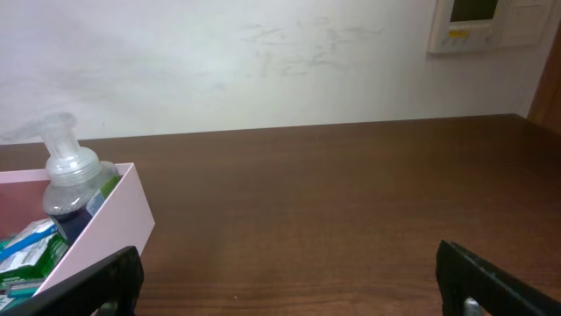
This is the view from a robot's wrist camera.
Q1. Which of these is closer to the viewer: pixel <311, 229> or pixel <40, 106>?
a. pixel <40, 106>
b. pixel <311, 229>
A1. b

